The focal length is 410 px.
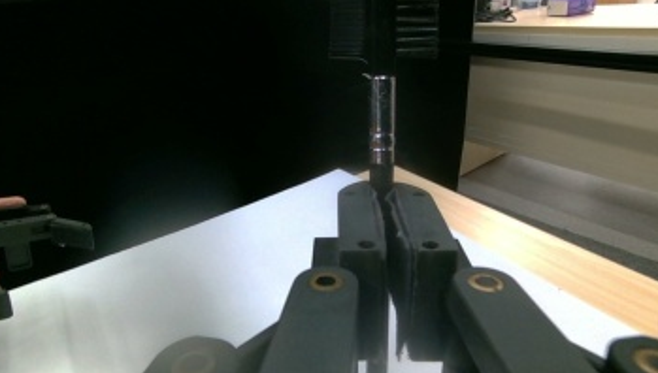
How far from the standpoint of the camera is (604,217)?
5.069 feet

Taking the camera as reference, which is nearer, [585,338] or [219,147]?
[585,338]

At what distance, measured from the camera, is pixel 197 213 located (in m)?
0.998

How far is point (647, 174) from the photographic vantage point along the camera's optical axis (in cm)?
123.4

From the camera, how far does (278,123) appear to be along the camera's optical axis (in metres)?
1.022

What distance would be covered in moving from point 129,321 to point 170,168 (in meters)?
0.546

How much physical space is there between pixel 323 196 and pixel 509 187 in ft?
4.974

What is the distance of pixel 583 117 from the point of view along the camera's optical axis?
1.348 meters

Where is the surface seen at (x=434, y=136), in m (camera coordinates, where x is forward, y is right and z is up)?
(1.333, 0.347, 0.164)

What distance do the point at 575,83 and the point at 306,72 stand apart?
933mm

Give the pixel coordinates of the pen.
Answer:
(379, 130)

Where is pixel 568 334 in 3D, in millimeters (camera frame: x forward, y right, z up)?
(335, 203, -125)

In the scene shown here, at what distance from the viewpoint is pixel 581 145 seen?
4.537 feet

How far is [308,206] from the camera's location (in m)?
0.594

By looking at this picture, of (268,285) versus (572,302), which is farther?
(268,285)

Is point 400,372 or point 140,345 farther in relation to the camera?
point 140,345

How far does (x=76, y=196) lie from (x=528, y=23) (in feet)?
4.781

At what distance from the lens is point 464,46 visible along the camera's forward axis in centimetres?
120.2
